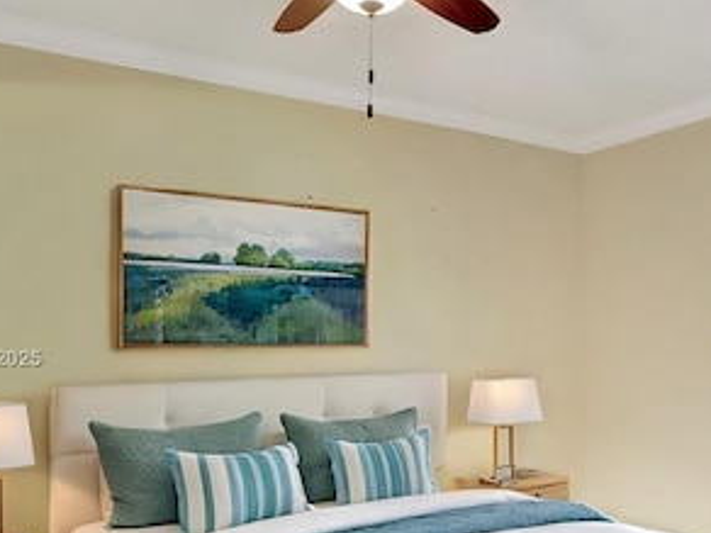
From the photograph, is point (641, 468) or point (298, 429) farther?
point (641, 468)

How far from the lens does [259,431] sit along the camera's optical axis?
12.0 ft

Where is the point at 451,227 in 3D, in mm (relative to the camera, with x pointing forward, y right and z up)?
(4575, 563, 217)

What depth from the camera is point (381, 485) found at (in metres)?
3.37

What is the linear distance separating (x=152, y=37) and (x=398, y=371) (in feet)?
6.40

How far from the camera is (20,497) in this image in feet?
11.5

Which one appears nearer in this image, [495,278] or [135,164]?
[135,164]

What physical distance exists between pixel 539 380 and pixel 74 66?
2.93 meters

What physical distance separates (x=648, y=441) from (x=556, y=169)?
180 centimetres

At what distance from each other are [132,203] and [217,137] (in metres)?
0.51

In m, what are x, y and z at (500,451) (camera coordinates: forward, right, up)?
(4.56, 0.86, -1.10)

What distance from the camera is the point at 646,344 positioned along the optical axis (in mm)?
4434

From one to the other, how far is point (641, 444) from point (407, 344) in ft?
5.00

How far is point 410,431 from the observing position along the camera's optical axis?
3797 millimetres

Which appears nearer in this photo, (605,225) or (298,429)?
(298,429)

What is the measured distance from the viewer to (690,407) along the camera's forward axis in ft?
13.5

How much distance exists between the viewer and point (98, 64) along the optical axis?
12.5 ft

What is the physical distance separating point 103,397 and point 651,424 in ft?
9.50

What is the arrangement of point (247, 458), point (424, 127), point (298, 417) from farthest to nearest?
point (424, 127) > point (298, 417) > point (247, 458)

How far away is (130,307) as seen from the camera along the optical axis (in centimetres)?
376

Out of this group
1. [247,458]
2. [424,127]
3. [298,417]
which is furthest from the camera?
[424,127]

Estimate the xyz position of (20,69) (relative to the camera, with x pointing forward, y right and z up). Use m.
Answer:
(3.68, -1.32, 0.78)

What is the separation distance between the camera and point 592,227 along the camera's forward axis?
4931 millimetres
